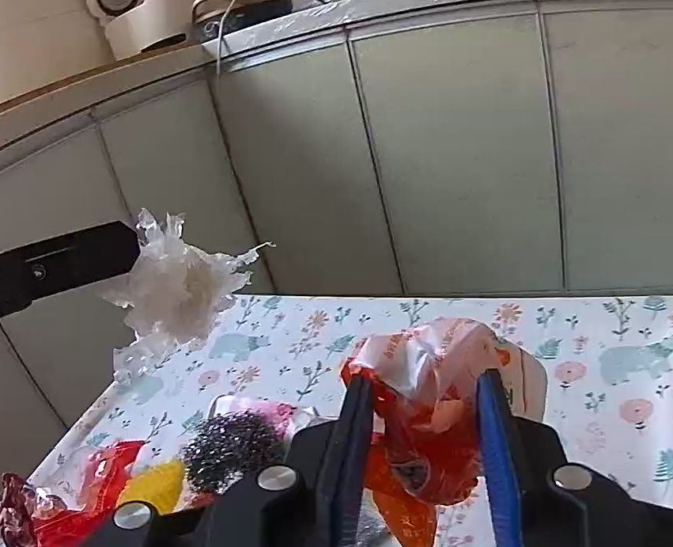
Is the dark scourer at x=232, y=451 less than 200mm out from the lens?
No
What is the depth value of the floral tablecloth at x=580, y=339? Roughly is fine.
Approx. 336mm
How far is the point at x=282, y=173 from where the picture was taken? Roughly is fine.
Approx. 1180mm
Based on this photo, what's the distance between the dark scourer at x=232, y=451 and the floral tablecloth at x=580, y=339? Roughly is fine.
Approx. 262mm
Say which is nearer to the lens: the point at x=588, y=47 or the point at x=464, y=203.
The point at x=588, y=47
